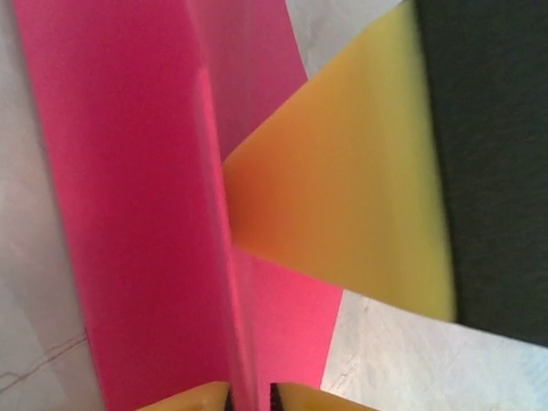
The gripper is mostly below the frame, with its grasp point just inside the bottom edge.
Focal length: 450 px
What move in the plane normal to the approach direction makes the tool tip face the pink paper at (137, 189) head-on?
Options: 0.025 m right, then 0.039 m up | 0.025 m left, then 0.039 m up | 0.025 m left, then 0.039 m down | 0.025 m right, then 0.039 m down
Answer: 0.025 m left, then 0.039 m up
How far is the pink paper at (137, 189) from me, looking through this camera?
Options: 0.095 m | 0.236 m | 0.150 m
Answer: 0.095 m
